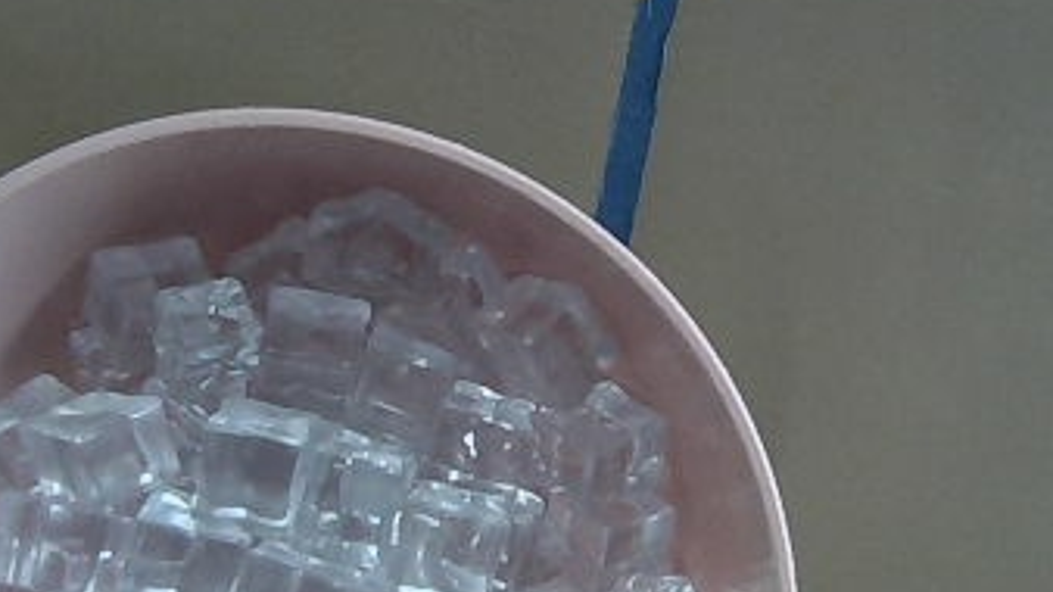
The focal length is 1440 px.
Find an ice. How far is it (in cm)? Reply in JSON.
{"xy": [316, 334], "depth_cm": 32.3}
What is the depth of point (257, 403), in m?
0.319
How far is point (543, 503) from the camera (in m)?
0.327
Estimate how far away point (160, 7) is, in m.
0.367
